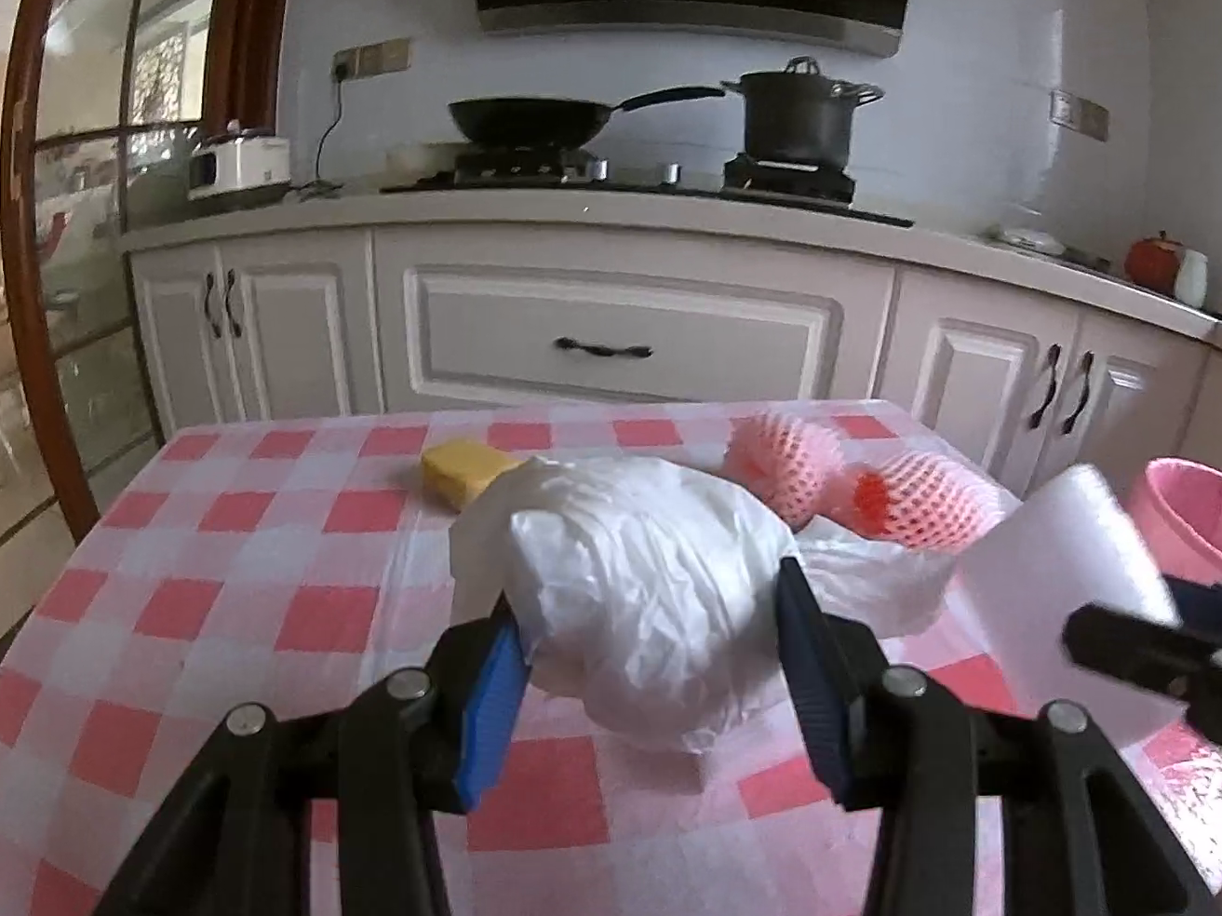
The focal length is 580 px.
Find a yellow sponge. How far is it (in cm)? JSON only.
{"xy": [461, 470], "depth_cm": 37.9}
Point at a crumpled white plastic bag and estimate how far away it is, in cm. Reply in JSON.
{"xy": [633, 594], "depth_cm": 9.7}
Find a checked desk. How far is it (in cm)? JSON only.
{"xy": [223, 612], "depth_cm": 26.1}
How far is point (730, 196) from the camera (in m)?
0.700
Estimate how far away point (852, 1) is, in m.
0.849
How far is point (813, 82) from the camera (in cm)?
76.0
